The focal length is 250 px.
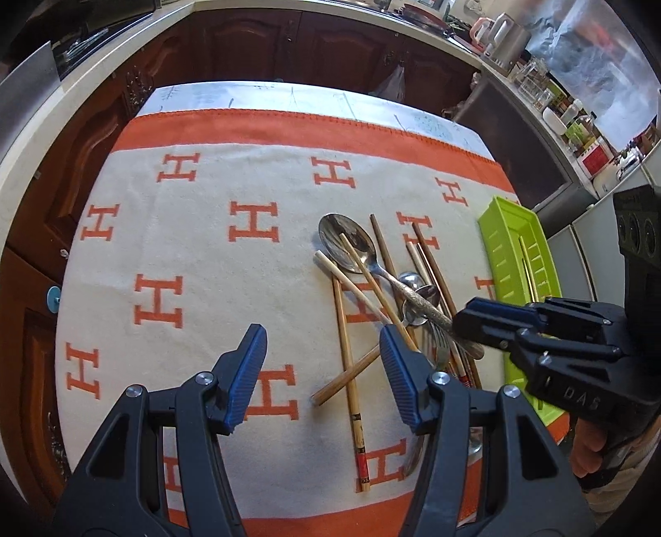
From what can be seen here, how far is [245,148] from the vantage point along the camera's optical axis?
0.861 feet

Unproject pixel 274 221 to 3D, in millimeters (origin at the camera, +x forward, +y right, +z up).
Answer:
(232, -46, 36)

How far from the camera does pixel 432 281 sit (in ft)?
0.798

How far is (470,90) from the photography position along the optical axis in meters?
0.779

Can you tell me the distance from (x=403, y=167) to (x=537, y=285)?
268 millimetres

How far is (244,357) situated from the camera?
0.091 meters

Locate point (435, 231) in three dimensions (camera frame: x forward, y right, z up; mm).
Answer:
(275, 130, 33)

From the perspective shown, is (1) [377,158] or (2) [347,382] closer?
(2) [347,382]

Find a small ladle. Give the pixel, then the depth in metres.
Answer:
(413, 285), 0.234 metres

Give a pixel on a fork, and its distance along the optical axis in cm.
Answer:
[442,347], 20.8 cm

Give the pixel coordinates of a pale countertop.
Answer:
(50, 124)

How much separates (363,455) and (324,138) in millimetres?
342

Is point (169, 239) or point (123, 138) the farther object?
point (123, 138)

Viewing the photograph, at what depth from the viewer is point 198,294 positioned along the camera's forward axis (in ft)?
0.617

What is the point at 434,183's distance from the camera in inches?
12.36

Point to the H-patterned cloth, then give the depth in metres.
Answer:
(198, 256), 0.201 metres

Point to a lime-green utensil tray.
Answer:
(521,256)

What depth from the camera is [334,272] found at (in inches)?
8.66

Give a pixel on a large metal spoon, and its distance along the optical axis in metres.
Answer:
(361,239), 0.227 metres

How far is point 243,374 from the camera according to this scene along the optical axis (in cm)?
8.3

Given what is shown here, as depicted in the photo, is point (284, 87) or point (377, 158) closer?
point (377, 158)

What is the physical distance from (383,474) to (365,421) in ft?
0.190

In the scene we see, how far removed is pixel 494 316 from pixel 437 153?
311mm
